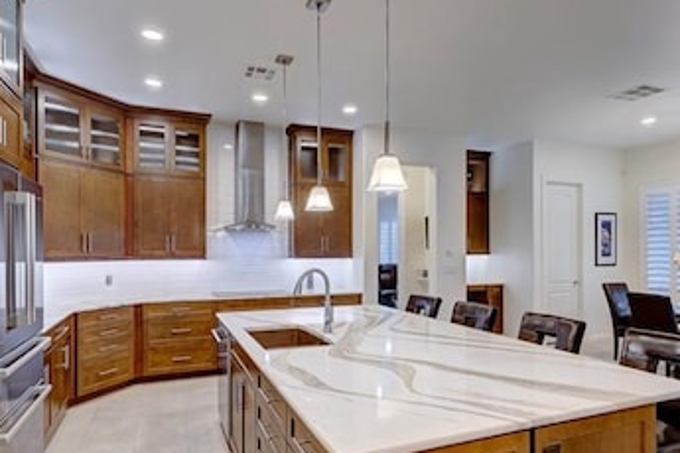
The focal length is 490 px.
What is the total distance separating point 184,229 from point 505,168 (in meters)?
4.58

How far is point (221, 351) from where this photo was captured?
3563 millimetres

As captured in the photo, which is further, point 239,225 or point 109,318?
point 239,225

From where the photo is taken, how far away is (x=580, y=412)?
1.47m

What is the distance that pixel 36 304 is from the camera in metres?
2.53

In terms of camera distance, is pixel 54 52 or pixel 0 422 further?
pixel 54 52

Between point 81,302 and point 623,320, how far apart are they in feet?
18.9

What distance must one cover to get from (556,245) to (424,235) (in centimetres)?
184

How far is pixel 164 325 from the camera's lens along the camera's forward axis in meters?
5.01

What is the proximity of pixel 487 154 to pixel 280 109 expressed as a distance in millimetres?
3619

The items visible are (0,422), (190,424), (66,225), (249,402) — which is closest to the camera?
(0,422)

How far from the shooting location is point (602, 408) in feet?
4.92

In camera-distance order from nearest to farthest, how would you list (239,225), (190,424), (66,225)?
1. (190,424)
2. (66,225)
3. (239,225)

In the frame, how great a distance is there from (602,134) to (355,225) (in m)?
3.45

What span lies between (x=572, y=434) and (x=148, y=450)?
2901 mm

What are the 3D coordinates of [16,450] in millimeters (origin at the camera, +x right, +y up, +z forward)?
(-1467, -1025, 2208)

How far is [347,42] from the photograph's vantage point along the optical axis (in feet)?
11.9

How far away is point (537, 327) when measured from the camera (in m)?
2.72

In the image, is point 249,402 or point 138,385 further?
point 138,385

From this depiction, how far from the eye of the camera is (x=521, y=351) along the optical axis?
7.40ft

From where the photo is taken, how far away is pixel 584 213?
6929 mm

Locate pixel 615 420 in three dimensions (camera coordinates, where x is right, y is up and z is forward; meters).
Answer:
(0.91, -0.64, 1.56)

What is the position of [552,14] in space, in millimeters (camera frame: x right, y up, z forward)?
(1377, 1352, 3235)
